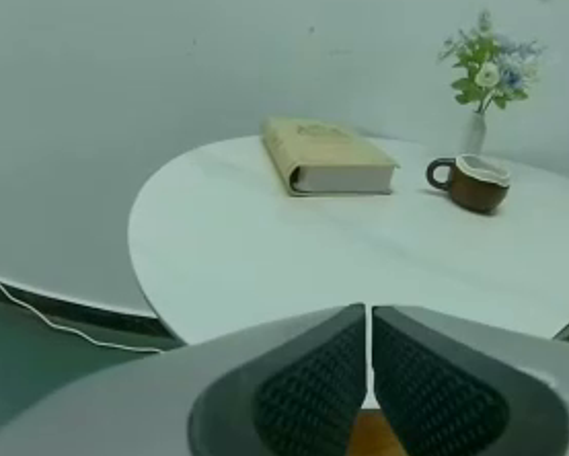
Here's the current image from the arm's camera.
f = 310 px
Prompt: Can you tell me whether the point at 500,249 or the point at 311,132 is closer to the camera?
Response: the point at 500,249

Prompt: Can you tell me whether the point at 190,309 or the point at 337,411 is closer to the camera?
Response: the point at 337,411

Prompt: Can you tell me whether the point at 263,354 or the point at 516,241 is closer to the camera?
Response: the point at 263,354

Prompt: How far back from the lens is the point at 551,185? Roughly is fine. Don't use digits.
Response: fifty-eight centimetres

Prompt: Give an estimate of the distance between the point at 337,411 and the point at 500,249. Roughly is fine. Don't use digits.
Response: thirty-five centimetres

